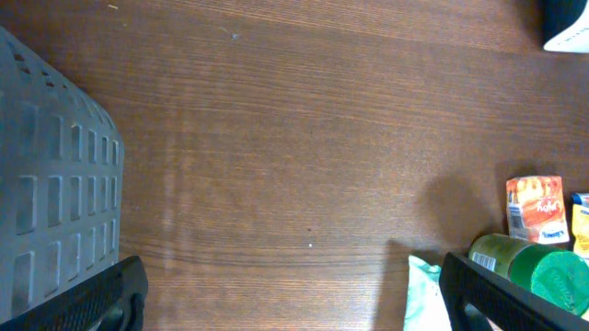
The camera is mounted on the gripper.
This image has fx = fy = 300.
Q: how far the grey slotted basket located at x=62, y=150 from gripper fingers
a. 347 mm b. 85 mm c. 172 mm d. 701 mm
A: c
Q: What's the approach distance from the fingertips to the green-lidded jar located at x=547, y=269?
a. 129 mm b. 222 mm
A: a
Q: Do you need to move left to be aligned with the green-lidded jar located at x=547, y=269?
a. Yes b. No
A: b
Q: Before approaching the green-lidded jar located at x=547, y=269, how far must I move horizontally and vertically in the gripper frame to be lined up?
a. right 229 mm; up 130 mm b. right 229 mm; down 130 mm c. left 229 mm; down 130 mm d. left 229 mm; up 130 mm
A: b
